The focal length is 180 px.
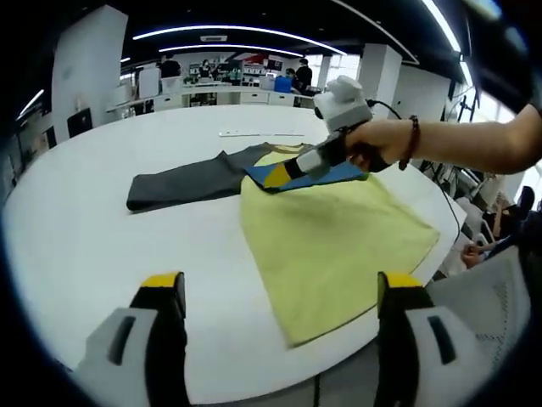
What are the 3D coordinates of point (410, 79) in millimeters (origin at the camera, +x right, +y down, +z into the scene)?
(3736, -3361, 2816)

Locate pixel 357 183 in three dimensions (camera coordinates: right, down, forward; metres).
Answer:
(0.195, -0.046, 0.370)

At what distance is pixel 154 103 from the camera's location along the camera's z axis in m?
1.563

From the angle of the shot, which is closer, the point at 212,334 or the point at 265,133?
the point at 212,334

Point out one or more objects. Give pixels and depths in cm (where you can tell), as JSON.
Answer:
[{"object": "dark grey sleeve", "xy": [182, 184], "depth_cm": 28.5}, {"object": "white round table", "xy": [76, 245]}]

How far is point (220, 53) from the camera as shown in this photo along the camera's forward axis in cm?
451.8

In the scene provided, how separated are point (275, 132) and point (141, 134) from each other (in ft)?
1.643

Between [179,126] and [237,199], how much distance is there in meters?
0.499

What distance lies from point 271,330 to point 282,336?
0.013 meters

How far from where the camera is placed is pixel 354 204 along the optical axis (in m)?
0.305

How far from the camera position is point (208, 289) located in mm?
164

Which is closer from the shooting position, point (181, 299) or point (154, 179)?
point (181, 299)

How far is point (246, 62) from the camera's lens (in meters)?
5.011

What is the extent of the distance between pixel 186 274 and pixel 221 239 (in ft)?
0.214

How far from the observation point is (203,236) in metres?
0.217

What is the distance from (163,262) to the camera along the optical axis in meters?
0.176

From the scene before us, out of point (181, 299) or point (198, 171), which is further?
point (198, 171)

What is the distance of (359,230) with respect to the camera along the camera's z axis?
10.00 inches
